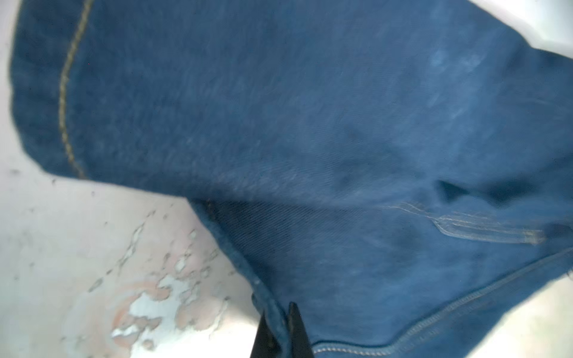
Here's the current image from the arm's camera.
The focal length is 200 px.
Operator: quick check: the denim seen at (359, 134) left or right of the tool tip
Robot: Right
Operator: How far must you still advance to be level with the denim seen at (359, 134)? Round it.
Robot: ~6cm
